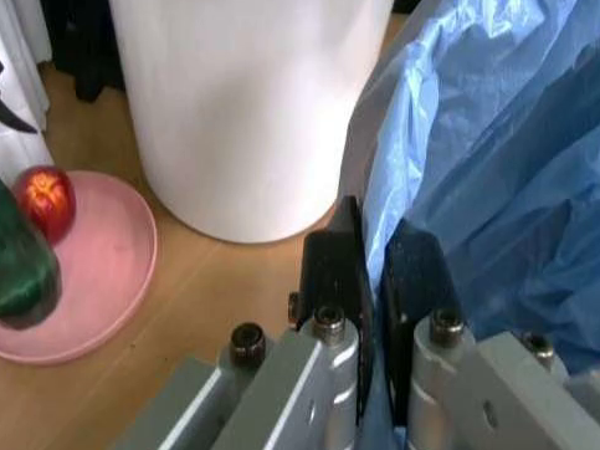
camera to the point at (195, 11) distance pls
Looks like 39.4 cm.

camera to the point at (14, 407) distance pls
Looks like 46.5 cm.

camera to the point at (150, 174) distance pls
Looks like 59.6 cm.

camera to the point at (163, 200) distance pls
Looks like 60.2 cm.

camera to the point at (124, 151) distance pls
Looks like 65.1 cm.

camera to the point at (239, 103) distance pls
Looks like 45.2 cm.

